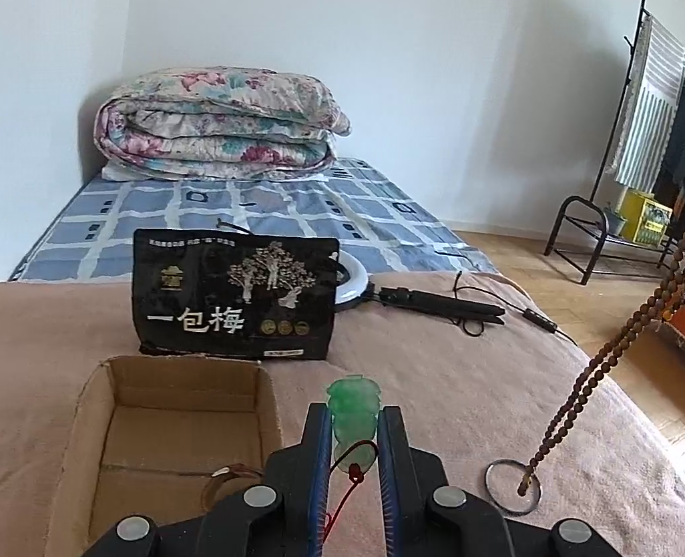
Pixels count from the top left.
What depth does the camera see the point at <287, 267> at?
It's about 46 centimetres away.
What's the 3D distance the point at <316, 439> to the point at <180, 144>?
The distance is about 114 centimetres.
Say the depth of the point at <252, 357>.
About 47 centimetres.
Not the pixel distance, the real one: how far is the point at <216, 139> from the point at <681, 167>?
Approximately 235 centimetres.
